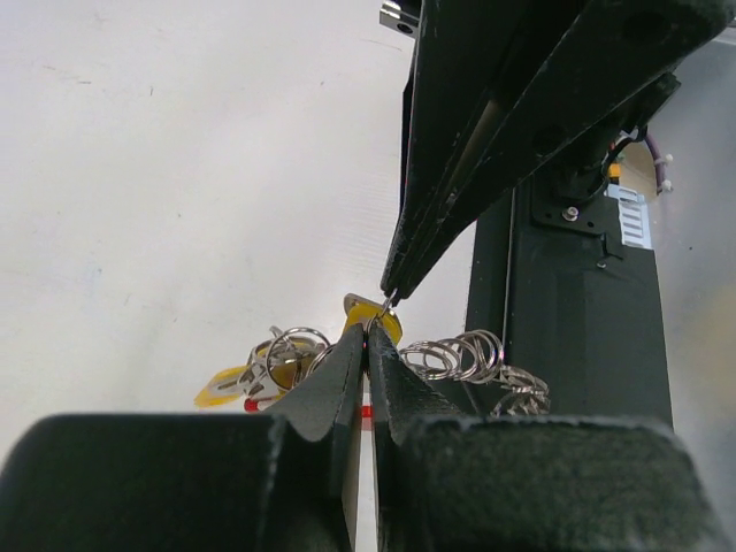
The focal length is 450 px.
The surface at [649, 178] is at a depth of 0.461 meters.
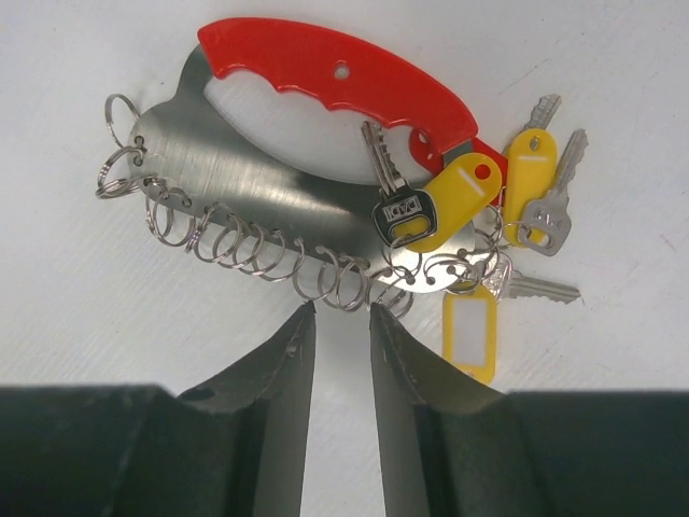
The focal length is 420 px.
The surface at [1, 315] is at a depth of 0.185 meters.
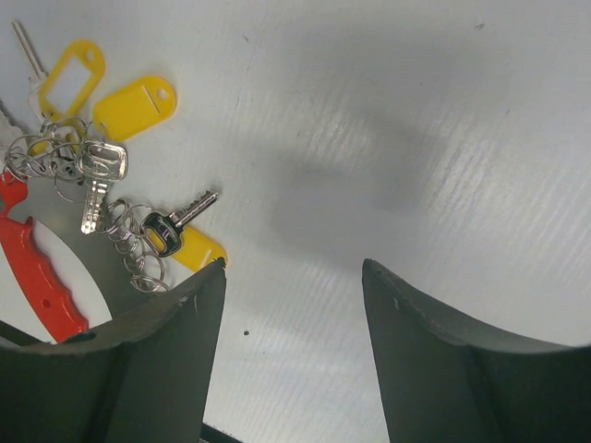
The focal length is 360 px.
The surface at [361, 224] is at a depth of 0.173 meters.
